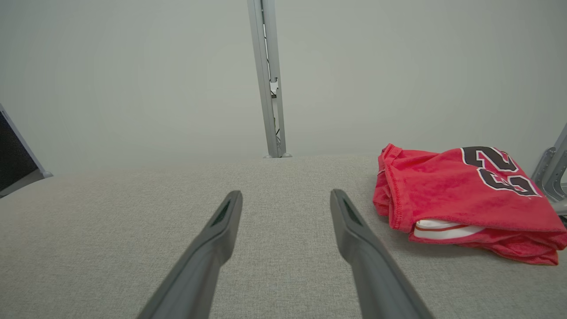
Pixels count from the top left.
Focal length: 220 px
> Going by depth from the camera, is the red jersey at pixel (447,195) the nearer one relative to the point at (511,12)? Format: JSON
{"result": true}
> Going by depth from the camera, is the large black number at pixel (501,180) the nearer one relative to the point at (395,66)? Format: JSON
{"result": true}
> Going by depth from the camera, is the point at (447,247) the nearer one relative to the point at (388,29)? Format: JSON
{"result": true}
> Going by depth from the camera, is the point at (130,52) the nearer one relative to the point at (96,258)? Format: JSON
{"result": false}
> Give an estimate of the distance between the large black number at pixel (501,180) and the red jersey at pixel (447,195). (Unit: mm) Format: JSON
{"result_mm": 82}
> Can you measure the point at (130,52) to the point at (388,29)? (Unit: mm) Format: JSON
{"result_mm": 777}
